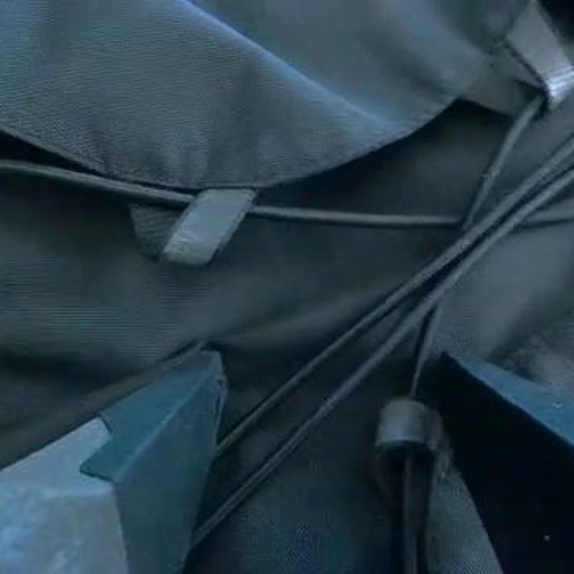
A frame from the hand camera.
How far the fingers are from the backpack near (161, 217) in mm?
=> 49
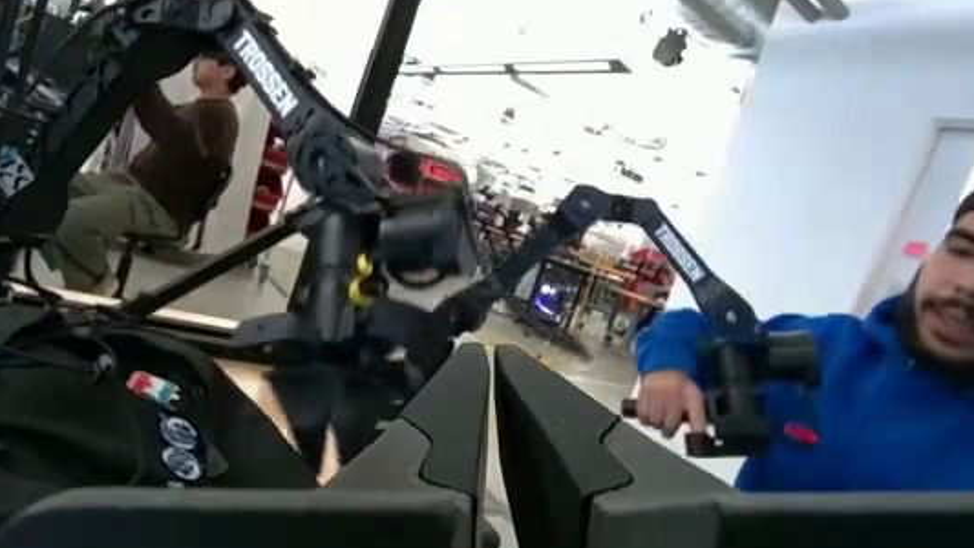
How far the fingers are from the backpack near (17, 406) in mm?
=> 268
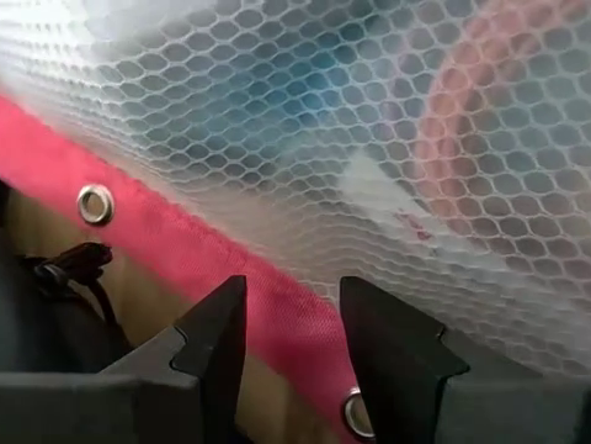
How far the fingers are from the metal eyelet near (86, 202) in mm?
=> 81
